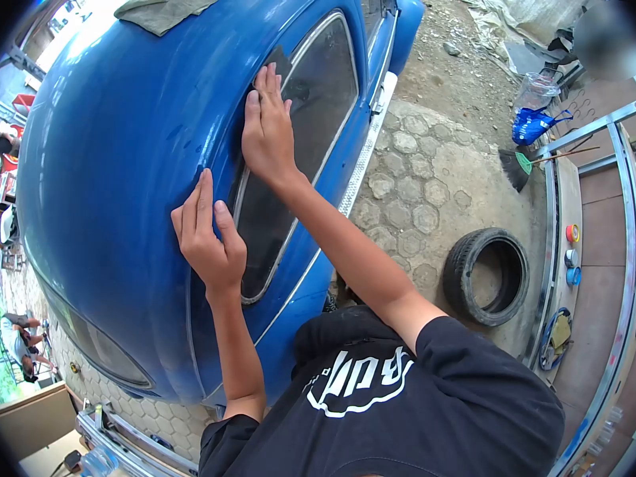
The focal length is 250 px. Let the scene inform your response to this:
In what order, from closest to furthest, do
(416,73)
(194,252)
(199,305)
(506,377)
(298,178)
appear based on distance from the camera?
(506,377), (194,252), (298,178), (199,305), (416,73)

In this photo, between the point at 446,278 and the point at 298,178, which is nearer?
the point at 298,178

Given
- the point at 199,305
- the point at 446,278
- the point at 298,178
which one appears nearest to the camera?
the point at 298,178

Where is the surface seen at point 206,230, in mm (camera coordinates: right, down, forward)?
(-121, -10, 246)

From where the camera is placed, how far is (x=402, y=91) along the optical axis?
5.287 feet

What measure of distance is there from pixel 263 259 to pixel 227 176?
25.9 centimetres

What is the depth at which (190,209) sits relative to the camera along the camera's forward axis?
253mm

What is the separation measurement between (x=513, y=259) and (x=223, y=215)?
169.6 cm

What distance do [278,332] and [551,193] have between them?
6.571ft

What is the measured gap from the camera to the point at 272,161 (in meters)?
0.277

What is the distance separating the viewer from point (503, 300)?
1.304 m

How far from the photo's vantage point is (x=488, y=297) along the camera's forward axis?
139.0 centimetres

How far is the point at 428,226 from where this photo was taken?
4.765ft

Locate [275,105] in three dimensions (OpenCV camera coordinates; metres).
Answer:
(-0.056, -0.171, 0.278)

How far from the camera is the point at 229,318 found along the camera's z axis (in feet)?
0.995

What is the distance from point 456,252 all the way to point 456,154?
738 millimetres

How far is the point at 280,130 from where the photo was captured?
272 mm

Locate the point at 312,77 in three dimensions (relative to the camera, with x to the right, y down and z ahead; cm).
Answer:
(-1.2, -30.1, 38.4)

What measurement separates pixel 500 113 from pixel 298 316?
2.434 meters

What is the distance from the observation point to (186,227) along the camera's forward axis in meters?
0.249

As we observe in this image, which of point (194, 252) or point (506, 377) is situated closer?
point (506, 377)

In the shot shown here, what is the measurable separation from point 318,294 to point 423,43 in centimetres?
251.1

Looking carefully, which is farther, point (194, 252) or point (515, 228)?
point (515, 228)
